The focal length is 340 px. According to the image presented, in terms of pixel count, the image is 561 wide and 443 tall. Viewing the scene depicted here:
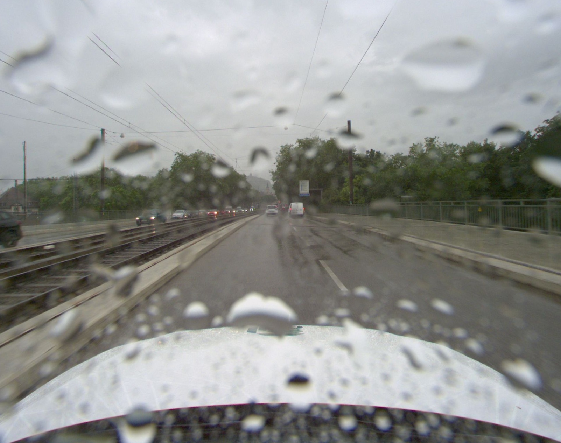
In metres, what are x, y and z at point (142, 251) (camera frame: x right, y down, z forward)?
(-4.29, 0.91, 10.51)

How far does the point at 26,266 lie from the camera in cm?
750

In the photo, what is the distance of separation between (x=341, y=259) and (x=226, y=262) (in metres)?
2.92

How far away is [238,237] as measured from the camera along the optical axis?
565 inches

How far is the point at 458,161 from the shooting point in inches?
2017

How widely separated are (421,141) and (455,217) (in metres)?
40.8

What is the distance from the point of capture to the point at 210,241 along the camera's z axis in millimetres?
11438

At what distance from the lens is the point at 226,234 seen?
14.8m

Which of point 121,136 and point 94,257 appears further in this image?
point 121,136

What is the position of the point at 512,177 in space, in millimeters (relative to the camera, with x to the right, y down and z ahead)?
(32798, -6259, 48760)

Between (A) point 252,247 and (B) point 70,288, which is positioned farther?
(A) point 252,247

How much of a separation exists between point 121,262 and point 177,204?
238 feet

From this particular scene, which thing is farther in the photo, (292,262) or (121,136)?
(121,136)

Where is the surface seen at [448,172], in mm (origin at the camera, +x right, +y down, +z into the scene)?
(23750, -6926, 48376)

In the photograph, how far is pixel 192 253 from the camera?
8788mm

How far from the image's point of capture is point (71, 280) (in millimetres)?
6866

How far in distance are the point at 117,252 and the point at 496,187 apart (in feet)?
198

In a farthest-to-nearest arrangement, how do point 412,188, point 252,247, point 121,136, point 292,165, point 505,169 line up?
point 292,165 > point 505,169 > point 412,188 > point 121,136 > point 252,247

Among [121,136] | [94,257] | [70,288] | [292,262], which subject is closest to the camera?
[70,288]

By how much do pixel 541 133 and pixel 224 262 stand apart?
5538 cm

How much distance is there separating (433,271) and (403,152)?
2138 inches

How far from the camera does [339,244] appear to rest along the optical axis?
470 inches

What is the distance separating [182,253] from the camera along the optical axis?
8.73 metres
